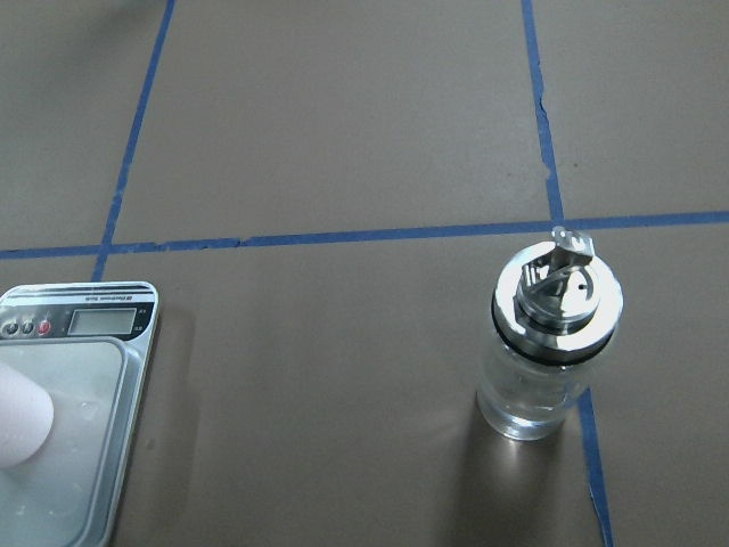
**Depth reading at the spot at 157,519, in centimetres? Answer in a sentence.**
I'd estimate 36.4 centimeters.

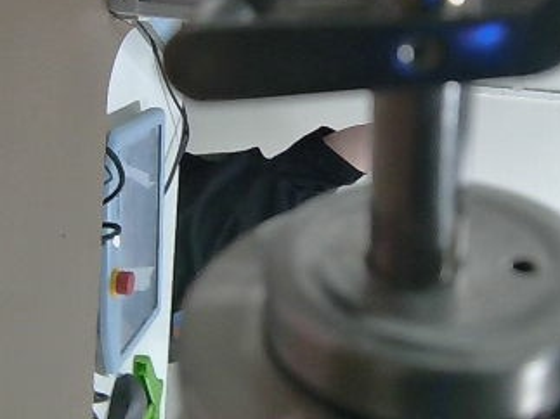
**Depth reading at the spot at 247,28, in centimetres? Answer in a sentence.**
I'd estimate 13.6 centimeters.

